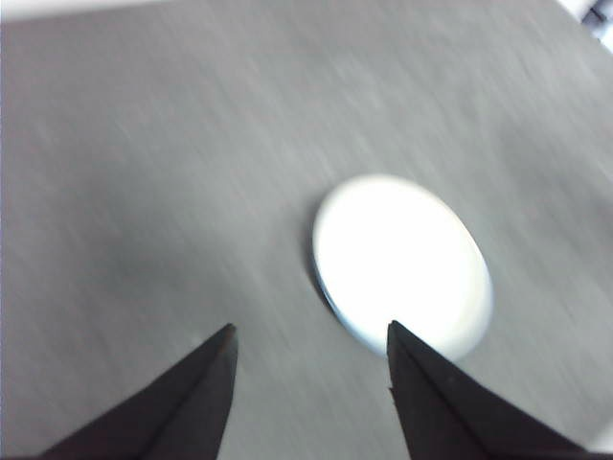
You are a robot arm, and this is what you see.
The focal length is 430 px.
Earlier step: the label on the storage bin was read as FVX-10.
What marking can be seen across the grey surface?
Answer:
The grey surface has faint, blurry lighter streaks across it.
Find the distance between the white plate at [403, 264] and the camera. [mm]
Answer:
494 mm
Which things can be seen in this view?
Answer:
A round white dish-like object, a dark grey surface and two black gripper fingers are in view.
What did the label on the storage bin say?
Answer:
The storage bin's label said FVX-10.
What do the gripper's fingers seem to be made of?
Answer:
They seem to be made of dark plastic or rubber.
I need to know if the spot at pixel [211, 326] is closer than 500 mm to the camera. True or false?
Answer:
true
Check the photo: how much farther is the spot at pixel [553, 215] than the spot at pixel [21, 342]? [mm]
Answer:
224 mm
